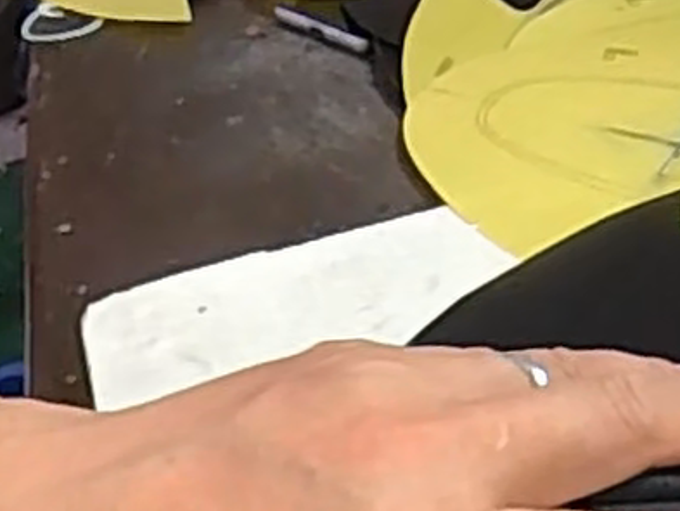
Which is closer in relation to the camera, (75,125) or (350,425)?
(350,425)

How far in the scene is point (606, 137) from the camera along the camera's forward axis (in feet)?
1.680

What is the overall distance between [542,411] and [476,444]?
15 millimetres

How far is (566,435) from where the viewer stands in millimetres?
228

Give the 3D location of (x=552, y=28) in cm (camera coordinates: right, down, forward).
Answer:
(10.4, -11.1, 59.0)

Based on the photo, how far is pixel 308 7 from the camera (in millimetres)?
644

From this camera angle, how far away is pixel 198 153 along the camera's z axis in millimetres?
571

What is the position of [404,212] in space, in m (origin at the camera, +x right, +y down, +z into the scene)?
(0.026, -0.018, 0.501)

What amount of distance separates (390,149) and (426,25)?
8.9 cm

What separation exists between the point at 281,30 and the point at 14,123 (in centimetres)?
136.4

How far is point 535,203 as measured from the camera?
1.624ft

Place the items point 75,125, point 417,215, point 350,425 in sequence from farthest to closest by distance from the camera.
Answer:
1. point 75,125
2. point 417,215
3. point 350,425

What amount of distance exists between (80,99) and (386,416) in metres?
0.433

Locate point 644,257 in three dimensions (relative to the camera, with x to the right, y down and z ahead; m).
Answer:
(0.095, 0.001, 0.373)

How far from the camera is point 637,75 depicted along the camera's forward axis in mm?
541

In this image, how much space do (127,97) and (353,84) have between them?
0.372 ft

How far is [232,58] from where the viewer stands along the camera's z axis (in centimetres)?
64.2

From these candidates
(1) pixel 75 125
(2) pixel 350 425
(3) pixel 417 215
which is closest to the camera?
(2) pixel 350 425

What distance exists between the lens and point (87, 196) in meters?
0.557

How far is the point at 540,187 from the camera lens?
1.643ft

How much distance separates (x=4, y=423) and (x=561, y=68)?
1.188 ft
